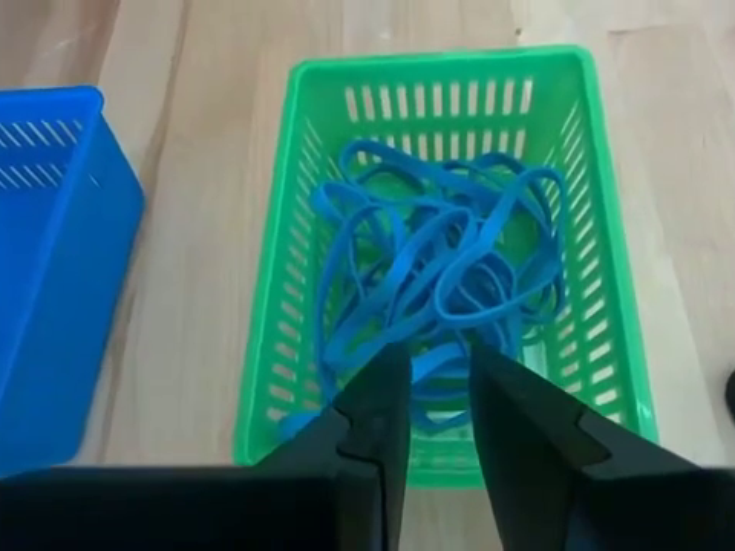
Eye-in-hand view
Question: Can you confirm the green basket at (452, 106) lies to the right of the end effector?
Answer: yes

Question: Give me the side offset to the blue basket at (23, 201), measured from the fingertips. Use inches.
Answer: That's 8 inches to the left.

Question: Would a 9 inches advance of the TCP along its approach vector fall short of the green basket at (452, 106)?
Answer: no

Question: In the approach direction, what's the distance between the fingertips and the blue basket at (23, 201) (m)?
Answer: Around 0.15 meters to go.

